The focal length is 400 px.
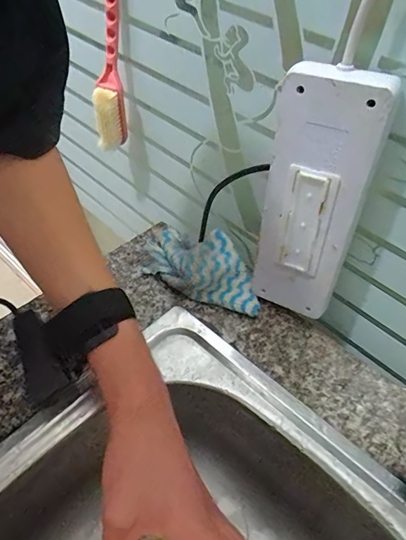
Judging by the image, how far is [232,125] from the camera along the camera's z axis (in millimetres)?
394

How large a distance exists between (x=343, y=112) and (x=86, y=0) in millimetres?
342

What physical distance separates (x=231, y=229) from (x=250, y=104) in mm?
154

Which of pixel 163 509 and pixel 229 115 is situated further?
pixel 229 115

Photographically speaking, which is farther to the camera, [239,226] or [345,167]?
[239,226]

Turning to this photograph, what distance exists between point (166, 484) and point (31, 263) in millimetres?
181

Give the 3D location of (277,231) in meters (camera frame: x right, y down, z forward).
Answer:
(0.065, -0.033, 0.348)

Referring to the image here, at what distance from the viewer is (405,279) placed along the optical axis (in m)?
0.351

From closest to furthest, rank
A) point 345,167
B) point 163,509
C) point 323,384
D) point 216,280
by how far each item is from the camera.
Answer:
1. point 163,509
2. point 345,167
3. point 323,384
4. point 216,280

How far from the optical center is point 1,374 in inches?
13.76

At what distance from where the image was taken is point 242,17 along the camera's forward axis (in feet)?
1.071

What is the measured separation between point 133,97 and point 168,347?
0.307 metres

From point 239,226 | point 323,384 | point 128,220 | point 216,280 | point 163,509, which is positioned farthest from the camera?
point 128,220

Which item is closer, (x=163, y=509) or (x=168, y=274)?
(x=163, y=509)

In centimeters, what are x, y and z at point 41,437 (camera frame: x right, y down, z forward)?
(-12.7, 13.2, 31.3)

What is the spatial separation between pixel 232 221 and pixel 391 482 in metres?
0.297

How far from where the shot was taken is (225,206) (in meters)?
0.466

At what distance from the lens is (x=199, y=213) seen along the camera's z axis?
50.7 centimetres

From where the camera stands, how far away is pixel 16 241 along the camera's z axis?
29.5 centimetres

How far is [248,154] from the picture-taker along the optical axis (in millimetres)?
397

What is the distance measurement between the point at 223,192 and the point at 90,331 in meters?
0.241

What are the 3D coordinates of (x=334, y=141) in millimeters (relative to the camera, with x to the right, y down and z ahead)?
(93, -91, 282)

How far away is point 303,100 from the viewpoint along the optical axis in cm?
27.7
